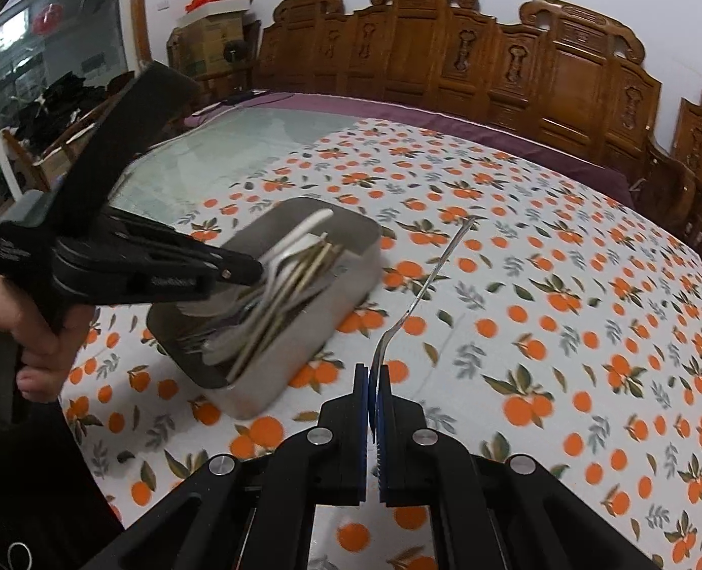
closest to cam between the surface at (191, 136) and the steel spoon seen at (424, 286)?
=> the steel spoon seen at (424, 286)
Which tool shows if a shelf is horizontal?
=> A spirit level
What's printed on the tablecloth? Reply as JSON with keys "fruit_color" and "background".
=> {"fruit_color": "orange", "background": "white"}
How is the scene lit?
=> It has fairly even, soft indoor light.
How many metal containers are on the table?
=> Just one
